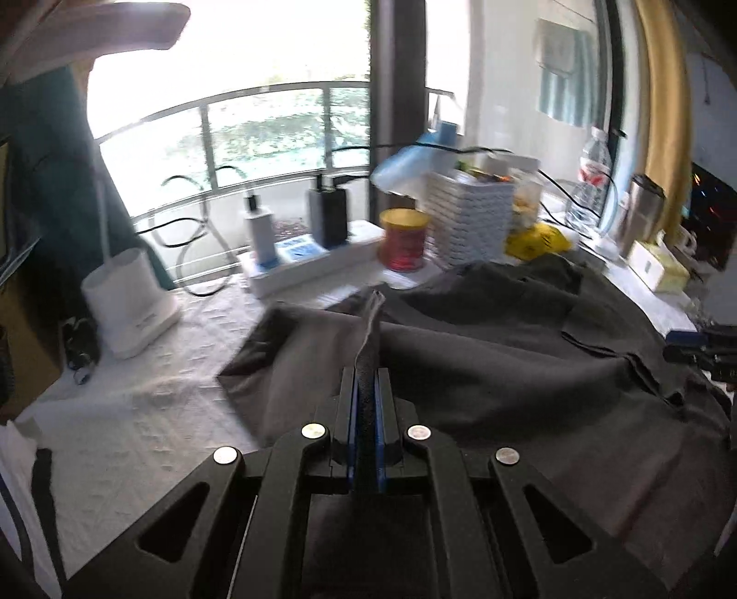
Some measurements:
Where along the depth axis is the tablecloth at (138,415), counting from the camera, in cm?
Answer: 16.4 centimetres
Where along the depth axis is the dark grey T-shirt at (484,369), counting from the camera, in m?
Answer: 0.182 metres
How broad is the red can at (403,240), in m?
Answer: 0.049 metres
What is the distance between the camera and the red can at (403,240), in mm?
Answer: 313 millimetres
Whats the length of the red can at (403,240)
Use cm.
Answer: 7.7 centimetres
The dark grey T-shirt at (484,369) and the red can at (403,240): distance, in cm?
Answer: 18.1 centimetres
